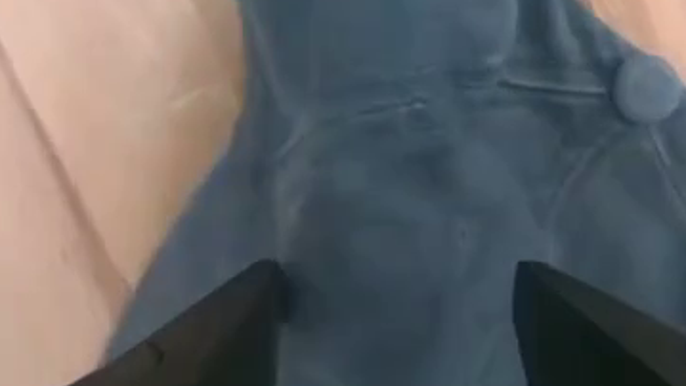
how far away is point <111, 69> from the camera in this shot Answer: roughly 151 millimeters
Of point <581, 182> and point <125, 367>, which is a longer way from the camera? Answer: point <581, 182>
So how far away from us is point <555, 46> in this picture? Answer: roughly 140 millimeters
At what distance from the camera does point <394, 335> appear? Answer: roughly 117 millimeters
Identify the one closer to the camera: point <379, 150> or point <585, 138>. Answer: point <379, 150>
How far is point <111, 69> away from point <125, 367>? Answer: roughly 104 millimeters
